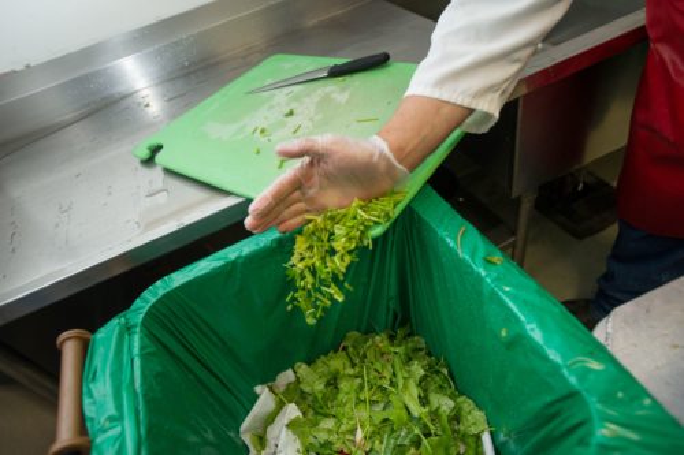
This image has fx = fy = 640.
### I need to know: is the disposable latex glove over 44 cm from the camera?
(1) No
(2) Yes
(2) Yes

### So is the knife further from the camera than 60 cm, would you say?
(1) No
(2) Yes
(2) Yes

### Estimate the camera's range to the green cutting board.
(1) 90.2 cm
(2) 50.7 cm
(1) 90.2 cm

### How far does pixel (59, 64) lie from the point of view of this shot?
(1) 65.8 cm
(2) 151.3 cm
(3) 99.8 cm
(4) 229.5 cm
(3) 99.8 cm

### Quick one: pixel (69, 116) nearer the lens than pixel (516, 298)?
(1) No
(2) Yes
(1) No

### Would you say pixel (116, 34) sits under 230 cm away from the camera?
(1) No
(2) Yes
(2) Yes

